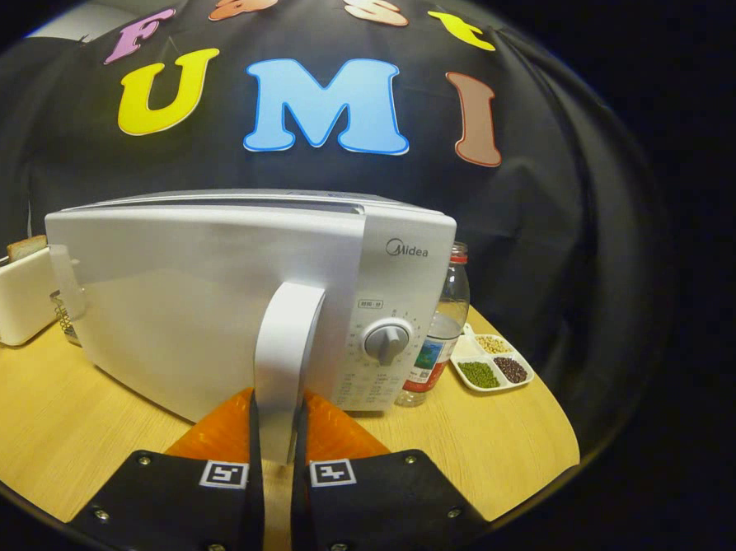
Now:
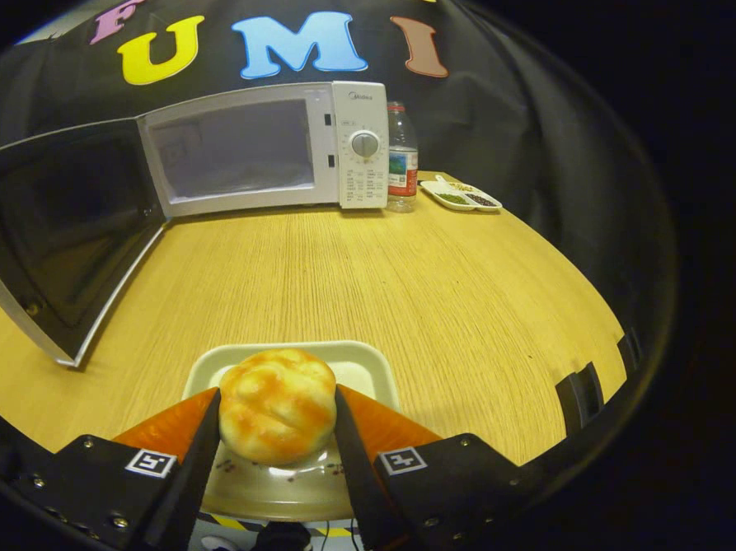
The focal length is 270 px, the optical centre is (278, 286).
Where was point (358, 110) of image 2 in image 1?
[396, 279]
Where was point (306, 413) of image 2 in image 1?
out of view
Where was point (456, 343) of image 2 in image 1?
out of view
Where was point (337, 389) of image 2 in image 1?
out of view
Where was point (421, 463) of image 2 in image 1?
on the gripper
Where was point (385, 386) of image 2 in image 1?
out of view
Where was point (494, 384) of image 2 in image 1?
out of view
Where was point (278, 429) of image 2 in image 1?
out of view
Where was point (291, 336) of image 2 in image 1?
out of view
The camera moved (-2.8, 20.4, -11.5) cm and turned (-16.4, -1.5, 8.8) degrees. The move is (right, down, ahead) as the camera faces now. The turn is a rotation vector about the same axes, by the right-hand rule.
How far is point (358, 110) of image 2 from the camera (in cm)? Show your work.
In image 1: (396, 279)
Lens distortion: too large to triangulate
Depth ≈ 27.6 cm
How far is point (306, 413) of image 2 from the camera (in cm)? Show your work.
In image 1: out of view, so can't triangulate
Depth ≈ 11.1 cm
